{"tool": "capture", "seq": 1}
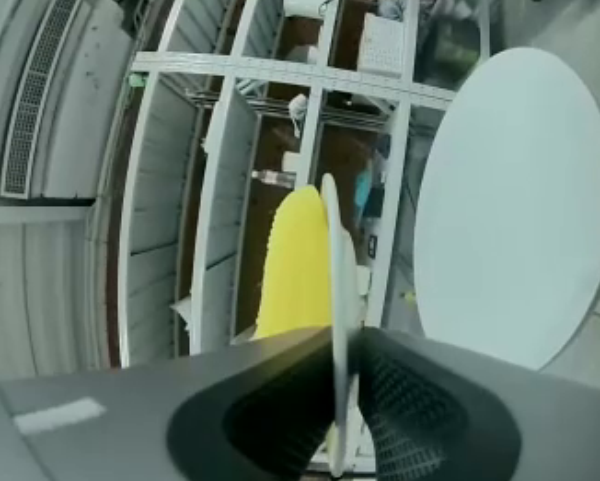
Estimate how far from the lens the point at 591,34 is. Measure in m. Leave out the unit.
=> 0.46
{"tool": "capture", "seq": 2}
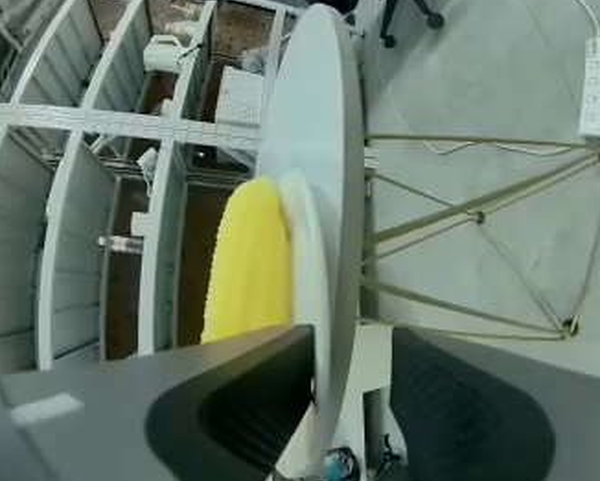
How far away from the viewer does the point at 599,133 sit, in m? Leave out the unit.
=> 0.33
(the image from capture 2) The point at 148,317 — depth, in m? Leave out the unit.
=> 1.00
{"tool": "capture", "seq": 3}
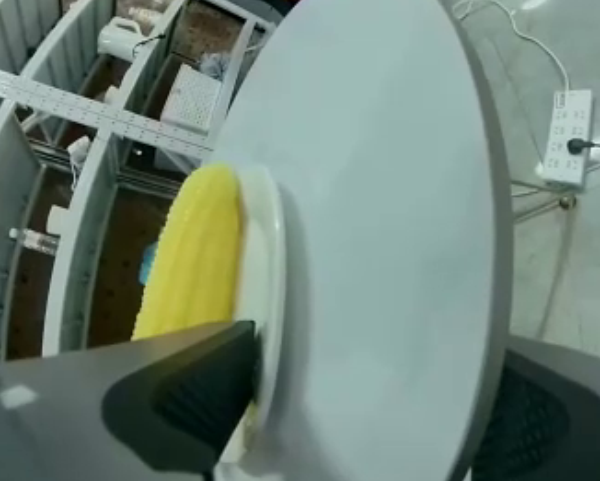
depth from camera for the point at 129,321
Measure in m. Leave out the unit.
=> 1.38
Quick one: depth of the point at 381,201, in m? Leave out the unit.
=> 0.07
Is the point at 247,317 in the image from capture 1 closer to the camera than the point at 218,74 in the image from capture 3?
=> No
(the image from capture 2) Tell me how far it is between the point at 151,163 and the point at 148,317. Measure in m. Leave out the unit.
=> 0.61
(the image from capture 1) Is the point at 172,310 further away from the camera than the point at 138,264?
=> Yes
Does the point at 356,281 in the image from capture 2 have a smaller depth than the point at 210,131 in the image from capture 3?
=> Yes
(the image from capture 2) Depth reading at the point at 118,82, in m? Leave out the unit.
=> 1.27
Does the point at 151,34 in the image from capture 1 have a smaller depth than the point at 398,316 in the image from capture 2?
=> No
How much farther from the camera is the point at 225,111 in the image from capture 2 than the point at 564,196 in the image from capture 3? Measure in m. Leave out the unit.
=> 0.75
